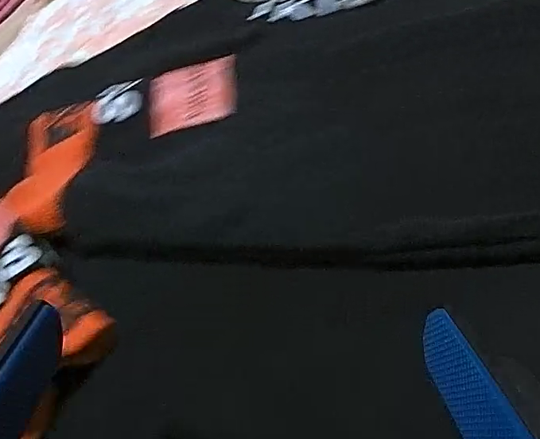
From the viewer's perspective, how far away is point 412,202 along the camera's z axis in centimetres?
16.8

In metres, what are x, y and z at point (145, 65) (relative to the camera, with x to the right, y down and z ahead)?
(-0.074, -0.092, 0.275)

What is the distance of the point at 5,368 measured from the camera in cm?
8.3

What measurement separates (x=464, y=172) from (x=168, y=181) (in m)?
0.124

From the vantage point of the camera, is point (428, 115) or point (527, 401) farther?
point (428, 115)

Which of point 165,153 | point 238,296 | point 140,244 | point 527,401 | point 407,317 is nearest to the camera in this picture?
point 527,401

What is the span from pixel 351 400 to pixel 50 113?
0.801 ft

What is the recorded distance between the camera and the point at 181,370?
0.166m

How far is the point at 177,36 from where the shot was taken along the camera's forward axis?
28.9 cm

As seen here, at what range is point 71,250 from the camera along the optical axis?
21.5 cm

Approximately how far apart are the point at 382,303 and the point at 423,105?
0.297 ft

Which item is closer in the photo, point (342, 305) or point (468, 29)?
point (342, 305)

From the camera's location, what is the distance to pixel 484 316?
0.145 m

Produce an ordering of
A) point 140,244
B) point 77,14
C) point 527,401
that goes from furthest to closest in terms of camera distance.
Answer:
point 77,14 → point 140,244 → point 527,401

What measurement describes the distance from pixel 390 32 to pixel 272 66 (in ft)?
0.213

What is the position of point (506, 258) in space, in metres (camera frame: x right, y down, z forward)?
(0.081, 0.014, 0.153)

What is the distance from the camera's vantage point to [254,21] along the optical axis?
0.278 m

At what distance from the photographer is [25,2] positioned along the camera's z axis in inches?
24.02

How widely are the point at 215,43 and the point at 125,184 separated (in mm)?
112

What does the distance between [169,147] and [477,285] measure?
155 millimetres

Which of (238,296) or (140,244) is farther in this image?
(140,244)

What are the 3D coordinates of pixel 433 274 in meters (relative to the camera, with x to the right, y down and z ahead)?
(0.056, 0.020, 0.161)

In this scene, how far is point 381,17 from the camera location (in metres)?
0.246
